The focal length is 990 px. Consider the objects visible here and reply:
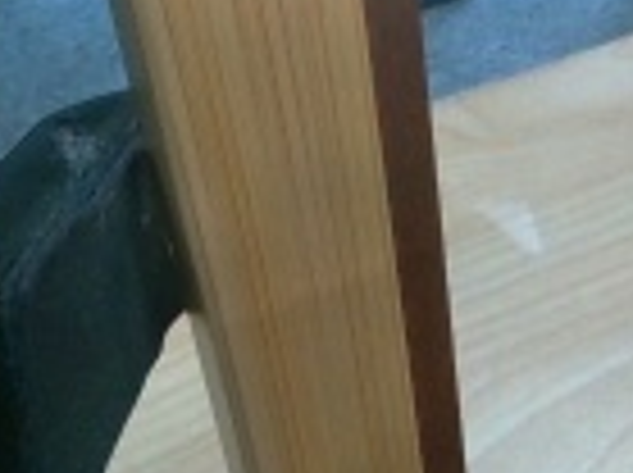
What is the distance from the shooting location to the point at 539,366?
0.993ft

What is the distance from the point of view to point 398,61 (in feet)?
0.223

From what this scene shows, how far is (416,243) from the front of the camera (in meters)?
0.075

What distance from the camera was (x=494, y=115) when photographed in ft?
1.191

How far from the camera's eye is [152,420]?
11.51 inches

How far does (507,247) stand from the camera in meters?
0.328

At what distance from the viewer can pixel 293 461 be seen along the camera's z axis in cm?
8.1

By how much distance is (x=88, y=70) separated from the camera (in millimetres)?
1204

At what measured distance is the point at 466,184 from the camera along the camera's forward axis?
344mm
